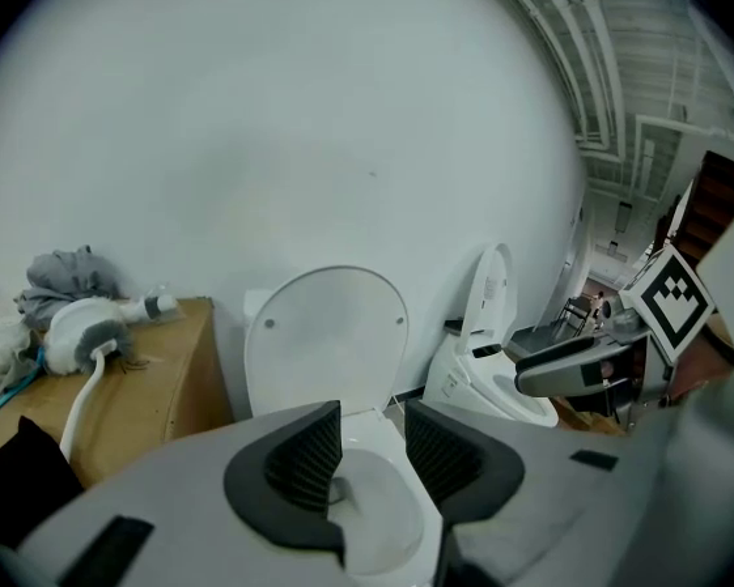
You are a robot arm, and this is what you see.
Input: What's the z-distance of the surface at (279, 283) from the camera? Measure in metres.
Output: Roughly 0.516 metres from the viewpoint.
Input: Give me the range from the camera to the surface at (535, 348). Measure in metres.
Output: About 1.878 metres from the camera.
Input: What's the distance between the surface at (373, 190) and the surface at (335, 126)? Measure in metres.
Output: 0.201 metres or so.
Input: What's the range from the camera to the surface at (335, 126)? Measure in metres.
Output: Looks like 0.421 metres.
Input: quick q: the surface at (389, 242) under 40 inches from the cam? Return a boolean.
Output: true
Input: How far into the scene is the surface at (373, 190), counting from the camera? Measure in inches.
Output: That's 21.2 inches.
